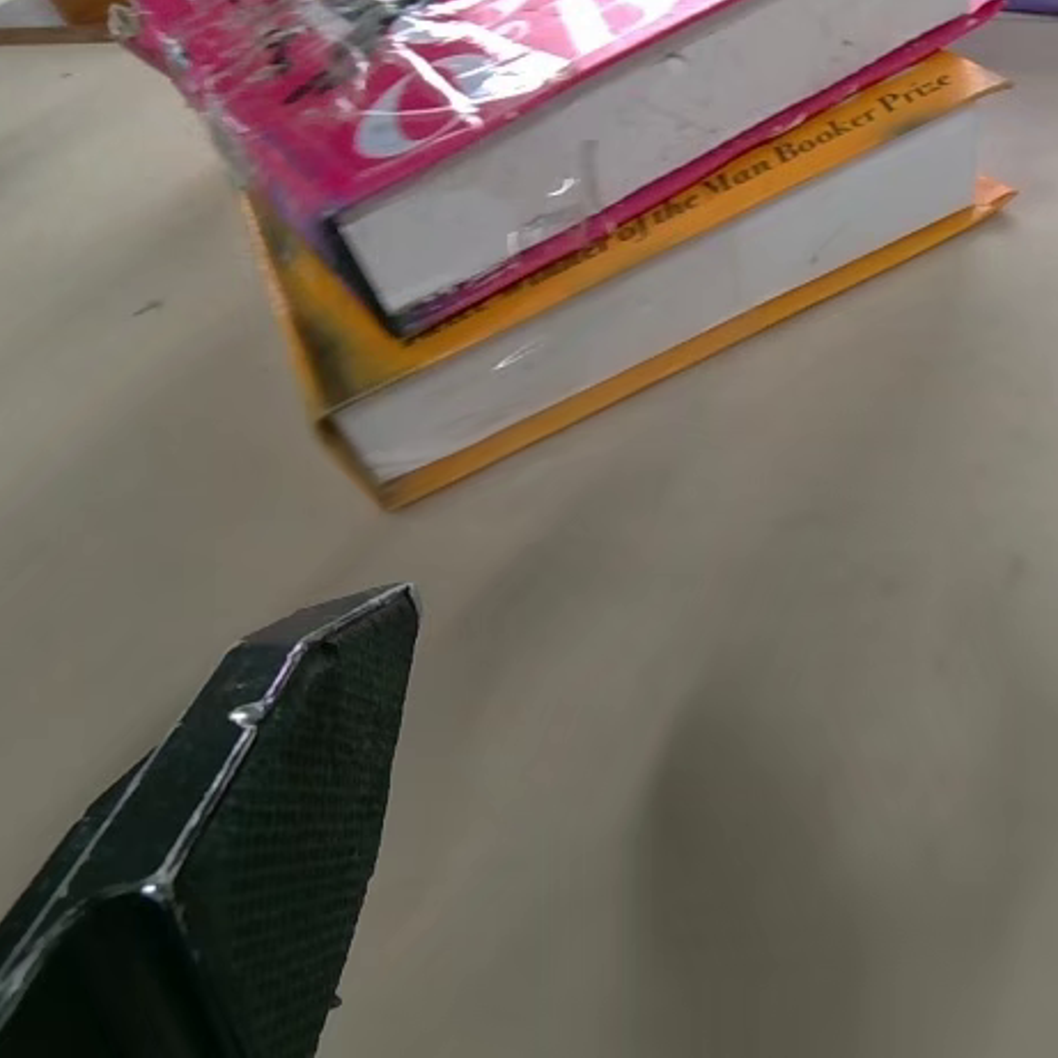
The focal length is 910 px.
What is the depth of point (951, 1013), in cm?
9.3
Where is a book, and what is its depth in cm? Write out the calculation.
Pixel: (747, 249)
Opposite edges: (293, 361), (1000, 208)
Size in the image = sqrt((1000 - 293)^2 + (361 - 208)^2) = 723 px
Physical size ≈ 15.1 cm
Depth = focal length * physical size / size in the image = 910 * 15.1 / 723 = 19.0 cm
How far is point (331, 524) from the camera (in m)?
0.185
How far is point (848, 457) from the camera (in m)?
0.163
